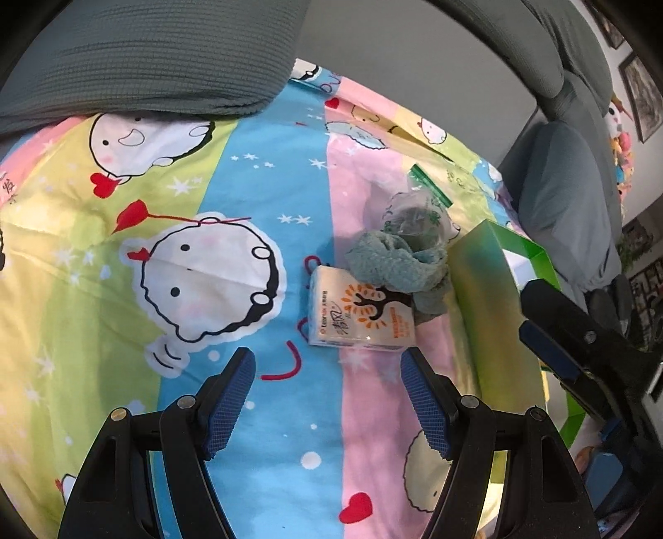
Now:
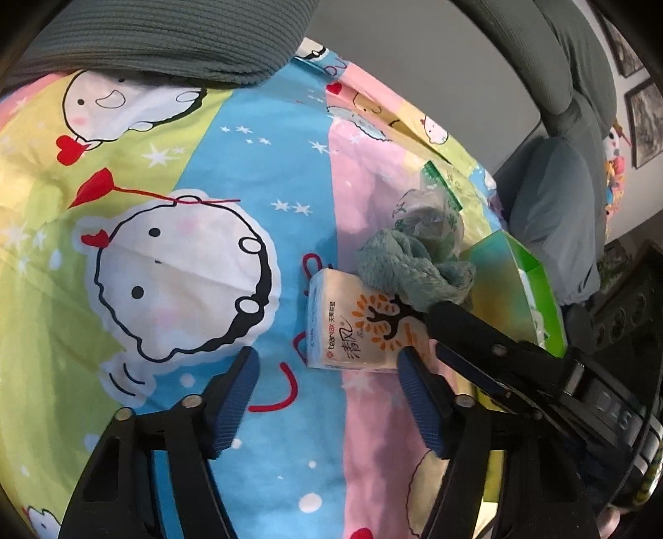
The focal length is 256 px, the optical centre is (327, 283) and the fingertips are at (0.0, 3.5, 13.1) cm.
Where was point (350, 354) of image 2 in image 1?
[339, 331]
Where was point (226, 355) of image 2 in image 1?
[243, 334]
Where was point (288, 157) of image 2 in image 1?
[290, 177]
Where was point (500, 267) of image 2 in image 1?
[489, 255]
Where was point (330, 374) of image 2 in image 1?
[328, 351]
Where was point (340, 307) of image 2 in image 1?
[332, 294]
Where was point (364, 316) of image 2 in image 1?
[351, 301]
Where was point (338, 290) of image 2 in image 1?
[330, 282]
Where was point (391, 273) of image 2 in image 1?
[375, 267]
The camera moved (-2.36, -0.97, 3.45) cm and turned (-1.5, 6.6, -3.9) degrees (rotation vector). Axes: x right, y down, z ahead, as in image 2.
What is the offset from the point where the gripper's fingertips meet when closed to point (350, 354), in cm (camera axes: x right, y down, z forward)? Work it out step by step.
Same point in image 1: (339, 331)
Lens distortion: small
With the camera's turn undone = (339, 331) rotated by (1.5, -6.6, 3.9) degrees = (306, 324)
Disparity in x = 306 - 350 = -44 px
Pixels from centre = 306 - 327 = -21 px
Depth = (focal length · move right - pixels from centre · move ahead) / disparity = (256 · (-2.36) - (-21) · 3.45) / (-44) = (-604.16 - (-72.45)) / (-44) = -531.71 / (-44) = 12.1 cm
Right of the camera = (x - centre x) · depth / focal length = (350 - 327) · 12.1 / 256 = 1.1 cm
Down from the camera = (y - centre y) · depth / focal length = (354 - 283) · 12.1 / 256 = 3.4 cm
From the fingertips = (right, down, depth) - fingertips = (1.1, 3.4, 12.1) - (0.0, 3.5, 13.1) = (1.1, -0.1, -1.0) cm
Between the fingers? yes
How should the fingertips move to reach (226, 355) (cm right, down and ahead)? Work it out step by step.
Same point in image 1: (243, 334)
Lens distortion: small
With the camera's turn undone = (243, 334) rotated by (1.5, -6.6, 3.9) degrees = (206, 322)
Disparity in y = 322 - 355 = -33 px
Pixels from centre = 322 - 283 = 39 px
Depth = (focal length · move down - pixels from centre · move ahead) / disparity = (256 · (-0.97) - 39 · 3.45) / (-33) = (-248.32 - 134.55) / (-33) = -382.87 / (-33) = 11.6 cm
Right of the camera ≈ -5.0 cm
Down from the camera ≈ 3.5 cm
From the fingertips = (right, down, depth) - fingertips = (-5.0, 3.5, 11.6) - (0.0, 3.5, 13.1) = (-5.0, 0.0, -1.5) cm
Between the fingers? no
